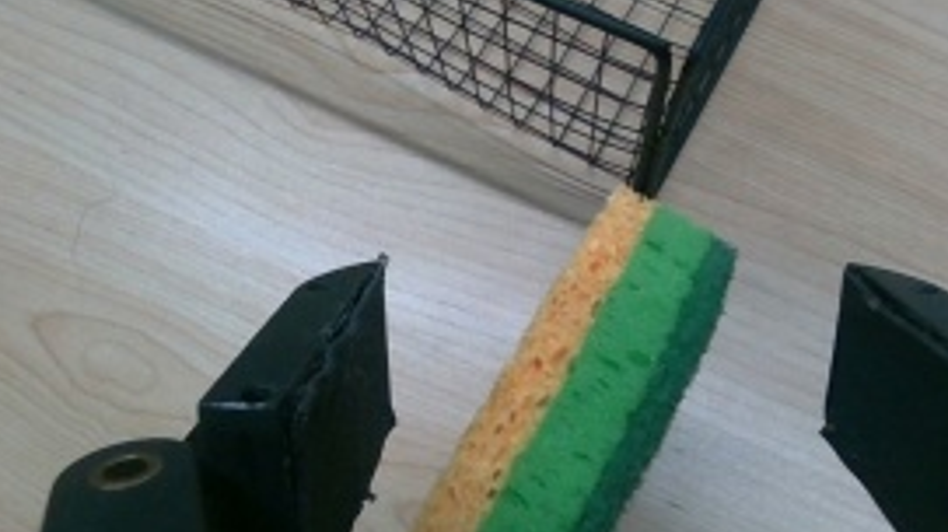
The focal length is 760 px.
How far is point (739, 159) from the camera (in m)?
0.240
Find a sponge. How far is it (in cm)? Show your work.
Position in the image: (564, 435)
Opposite edges: (499, 381), (647, 461)
Span in the image = √((647 − 499)² + (461 − 381)²) = 168 px
True span ≈ 2.7 cm
Distance = focal length × true span ÷ span in the image = 760 × 2.7 ÷ 168 = 12.2 cm
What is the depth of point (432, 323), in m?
0.225
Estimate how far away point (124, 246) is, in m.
0.237
